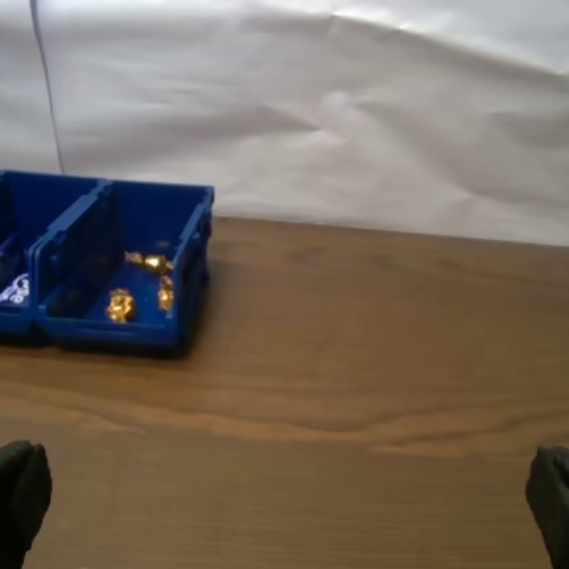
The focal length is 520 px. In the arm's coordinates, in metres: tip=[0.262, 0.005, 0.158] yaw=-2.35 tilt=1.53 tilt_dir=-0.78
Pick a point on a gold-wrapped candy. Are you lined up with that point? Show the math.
Gold-wrapped candy: at (124, 302)
Spot straight below the gripper: below the picture
Offset right in the picture ≈ -0.135 m
Offset up in the picture ≈ 0.283 m
Picture right, in the arm's axes = (cos(yaw), sin(yaw)) = (cos(-2.35), sin(-2.35)) = (-0.703, -0.711)
Picture up, in the arm's axes = (-sin(yaw), cos(yaw)) = (0.711, -0.703)
Move = offset right * picture right + offset up * picture up = -0.135 * (-0.703, -0.711) + 0.283 * (0.711, -0.703) = (0.296, -0.103) m
New position = tip + move = (0.262, 0.005) + (0.296, -0.103) = (0.558, -0.098) m
Distance to move = sqrt(0.296^2 + (-0.103)^2) = 0.313 m
Lined up (within 0.02 m)? 0.313 >= 0.02, so no
